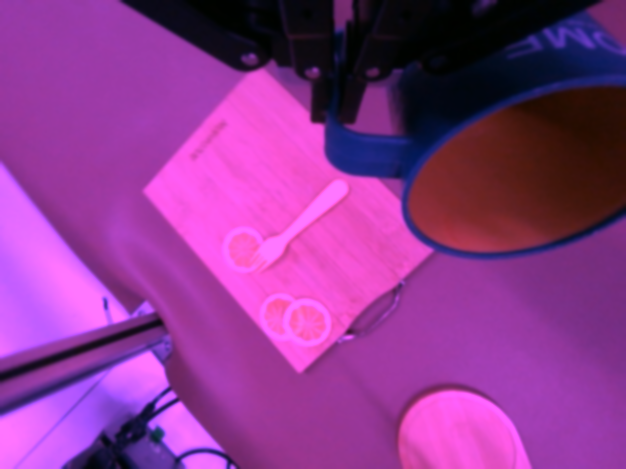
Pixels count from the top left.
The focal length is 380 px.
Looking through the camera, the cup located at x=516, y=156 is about 16 cm away.
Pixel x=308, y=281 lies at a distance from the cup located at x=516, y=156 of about 34 cm.
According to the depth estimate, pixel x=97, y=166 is 57 cm from the camera.
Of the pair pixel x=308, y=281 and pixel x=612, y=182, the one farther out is pixel x=308, y=281.
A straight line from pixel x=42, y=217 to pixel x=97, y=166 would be 13 cm long.
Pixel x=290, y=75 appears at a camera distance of 14 cm.
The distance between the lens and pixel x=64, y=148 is 58 cm.
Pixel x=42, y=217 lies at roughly 60 cm from the camera.
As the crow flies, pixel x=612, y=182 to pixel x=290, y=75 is 12 cm.
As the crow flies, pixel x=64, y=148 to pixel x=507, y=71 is 65 cm.
